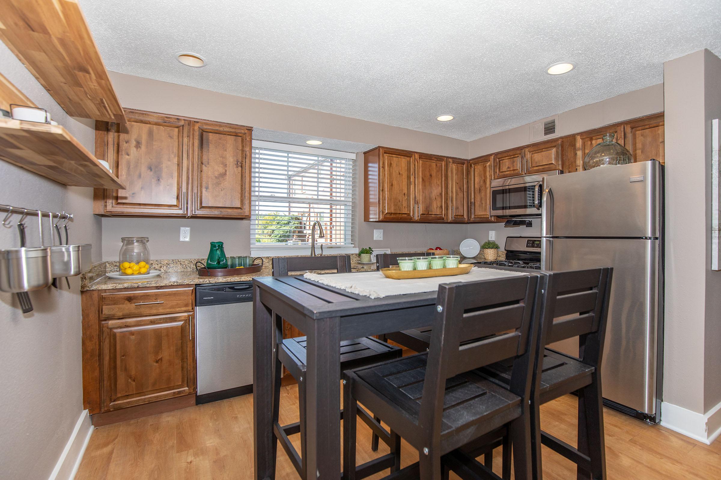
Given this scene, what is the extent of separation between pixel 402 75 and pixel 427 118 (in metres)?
1.02

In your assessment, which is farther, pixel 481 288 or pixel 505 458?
pixel 505 458

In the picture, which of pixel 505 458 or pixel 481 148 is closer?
pixel 505 458

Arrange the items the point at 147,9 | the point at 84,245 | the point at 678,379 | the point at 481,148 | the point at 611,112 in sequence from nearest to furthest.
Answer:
the point at 84,245, the point at 147,9, the point at 678,379, the point at 611,112, the point at 481,148

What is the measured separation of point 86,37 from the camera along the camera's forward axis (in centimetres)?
111

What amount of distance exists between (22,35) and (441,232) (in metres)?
3.95

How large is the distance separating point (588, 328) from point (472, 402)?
2.08 feet

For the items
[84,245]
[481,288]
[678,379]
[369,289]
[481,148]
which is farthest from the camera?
[481,148]

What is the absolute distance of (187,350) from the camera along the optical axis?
2.37m

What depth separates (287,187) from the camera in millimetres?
3523

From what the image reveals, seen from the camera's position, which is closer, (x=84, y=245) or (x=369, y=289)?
(x=369, y=289)

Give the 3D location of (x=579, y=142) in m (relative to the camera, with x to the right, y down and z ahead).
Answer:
(1.97, -0.87, 3.14)

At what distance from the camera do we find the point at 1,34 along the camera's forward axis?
3.66 feet

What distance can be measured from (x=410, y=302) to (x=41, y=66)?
5.31 ft

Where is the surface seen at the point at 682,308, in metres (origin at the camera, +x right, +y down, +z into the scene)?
(1.98, 0.42, 2.14)

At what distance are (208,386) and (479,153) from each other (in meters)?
3.67

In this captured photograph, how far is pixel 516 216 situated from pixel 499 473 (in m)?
2.57

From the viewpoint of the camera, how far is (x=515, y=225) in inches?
151

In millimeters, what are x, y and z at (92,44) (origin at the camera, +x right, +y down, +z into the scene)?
(-886, -649, 1154)

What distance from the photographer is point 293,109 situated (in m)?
3.18

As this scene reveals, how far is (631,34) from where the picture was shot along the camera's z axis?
2.01 m

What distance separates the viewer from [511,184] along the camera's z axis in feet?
12.0

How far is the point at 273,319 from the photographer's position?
5.14ft
